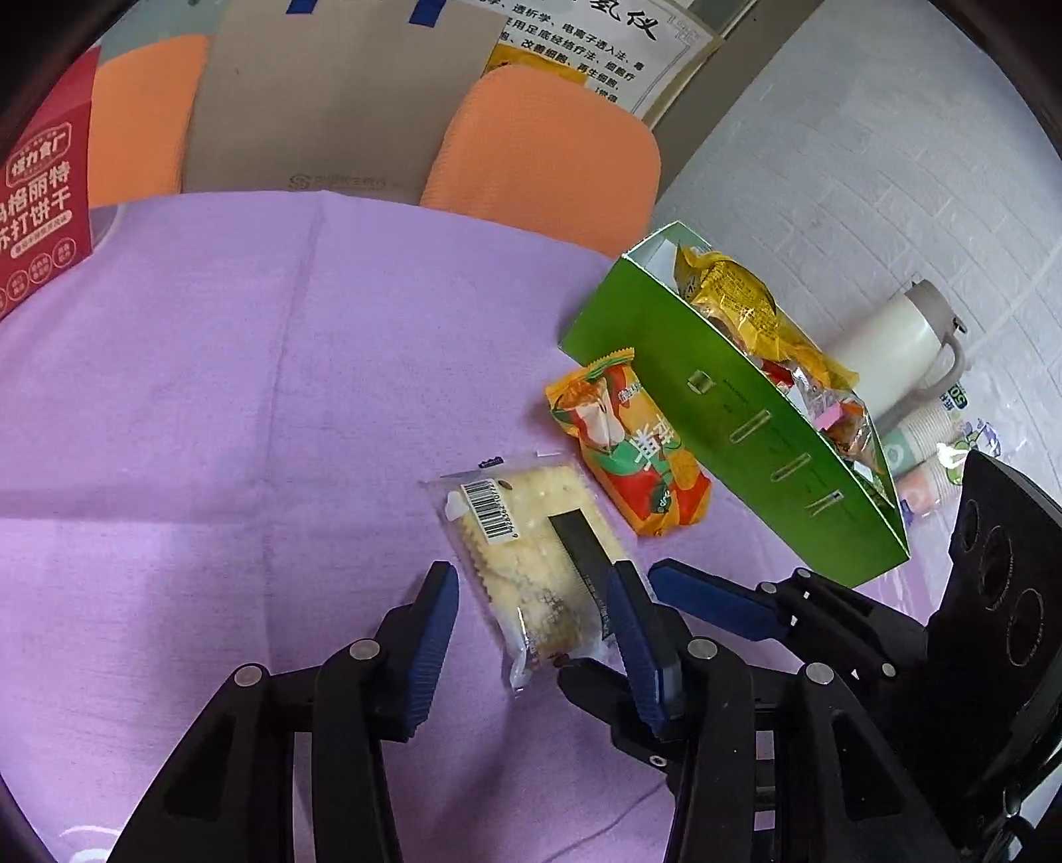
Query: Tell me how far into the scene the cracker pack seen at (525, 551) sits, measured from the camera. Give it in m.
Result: 0.13 m.
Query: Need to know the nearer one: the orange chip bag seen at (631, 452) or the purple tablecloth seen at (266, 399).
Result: The purple tablecloth, by the look of it.
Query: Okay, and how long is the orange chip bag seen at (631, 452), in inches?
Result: About 3 in.
